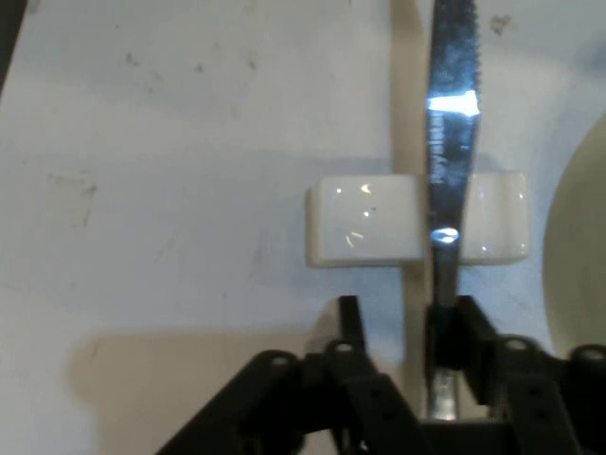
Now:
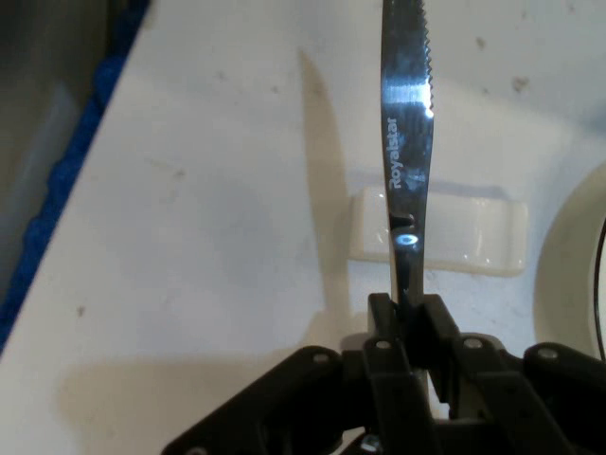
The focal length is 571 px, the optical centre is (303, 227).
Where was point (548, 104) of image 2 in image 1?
[535, 45]
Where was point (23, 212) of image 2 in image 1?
out of view
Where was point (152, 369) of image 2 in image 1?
[89, 432]
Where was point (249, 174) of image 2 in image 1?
[179, 177]
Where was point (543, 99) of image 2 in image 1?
[527, 39]
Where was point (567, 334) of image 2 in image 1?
[588, 325]
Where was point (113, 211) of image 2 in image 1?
[16, 244]
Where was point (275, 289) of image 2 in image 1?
[227, 315]
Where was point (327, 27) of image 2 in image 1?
out of view
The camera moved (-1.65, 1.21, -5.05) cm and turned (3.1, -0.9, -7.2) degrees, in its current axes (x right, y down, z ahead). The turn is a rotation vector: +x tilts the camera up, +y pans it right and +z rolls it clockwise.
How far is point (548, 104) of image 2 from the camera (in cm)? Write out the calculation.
Match in image 1: (535, 45)
Lens distortion: small
Corrected for the turn = (535, 45) rotated by (-3.1, 0.9, 7.2) degrees = (561, 108)
Parallax in x = 561 - 548 = 13 px
Pixels from centre = 561 - 303 = 258 px
Depth = (focal length × move right - pixels from centre × move ahead) / parallax = (571 × (-1.65) - 258 × (-5.05)) / 13 = (-942.15 - (-1302.9)) / 13 = 360.75 / 13 = 27.8 cm
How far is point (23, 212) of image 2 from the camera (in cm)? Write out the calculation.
Match in image 1: out of view, so can't triangulate
Estimated depth ≈ 63.4 cm
